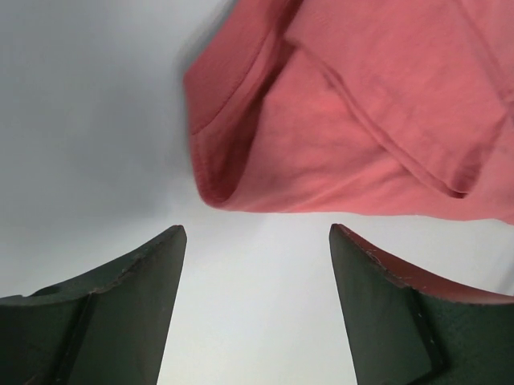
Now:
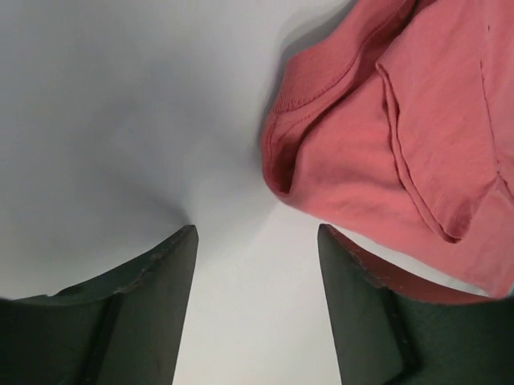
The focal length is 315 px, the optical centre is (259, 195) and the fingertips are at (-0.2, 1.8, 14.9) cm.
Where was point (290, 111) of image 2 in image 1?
[205, 127]
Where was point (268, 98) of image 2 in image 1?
[181, 123]
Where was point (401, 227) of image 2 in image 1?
[393, 193]
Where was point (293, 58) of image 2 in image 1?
[186, 75]
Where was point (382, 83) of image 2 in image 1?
[305, 54]
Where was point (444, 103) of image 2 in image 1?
[409, 49]
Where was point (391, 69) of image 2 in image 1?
[304, 37]
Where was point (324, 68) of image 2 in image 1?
[221, 70]
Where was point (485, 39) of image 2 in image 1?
out of view
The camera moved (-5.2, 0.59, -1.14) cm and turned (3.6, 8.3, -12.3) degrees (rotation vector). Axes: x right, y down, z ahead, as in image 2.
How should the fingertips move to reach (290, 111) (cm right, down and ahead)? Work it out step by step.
In image 1: (205, 127)
Lens distortion: small
Without the rotation = (205, 127) rotated by (-3.6, -8.3, 12.3) degrees = (172, 130)
Shift in x = 172 - 290 = -118 px
Pixels from centre = 172 - 259 = -87 px
Depth = (focal length * move right - pixels from centre * move ahead) / shift = (315 * (-5.2) - (-87) * (-1.14)) / (-118) = (-1638 - 99.18) / (-118) = -1737.18 / (-118) = 14.7 cm
Right of the camera = (x - centre x) * depth / focal length = (290 - 259) * 14.7 / 315 = 1.4 cm
Down from the camera = (y - centre y) * depth / focal length = (111 - 195) * 14.7 / 315 = -3.9 cm
From the fingertips = (right, down, depth) - fingertips = (1.4, -3.9, 14.7) - (-0.2, 1.8, 14.9) = (1.6, -5.7, -0.2) cm
Is that point where the fingertips would close? no
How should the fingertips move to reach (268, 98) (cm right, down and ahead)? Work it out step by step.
In image 1: (181, 123)
Lens distortion: small
Without the rotation = (181, 123) rotated by (-3.6, -8.3, 12.3) degrees = (148, 120)
Shift in x = 148 - 268 = -120 px
Pixels from centre = 148 - 259 = -111 px
Depth = (focal length * move right - pixels from centre * move ahead) / shift = (315 * (-5.2) - (-111) * (-1.14)) / (-120) = (-1638 - 126.54) / (-120) = -1764.54 / (-120) = 14.7 cm
Right of the camera = (x - centre x) * depth / focal length = (268 - 259) * 14.7 / 315 = 0.4 cm
Down from the camera = (y - centre y) * depth / focal length = (98 - 195) * 14.7 / 315 = -4.5 cm
From the fingertips = (right, down, depth) - fingertips = (0.4, -4.5, 14.7) - (-0.2, 1.8, 14.9) = (0.6, -6.3, -0.2) cm
Is that point where the fingertips would close? no
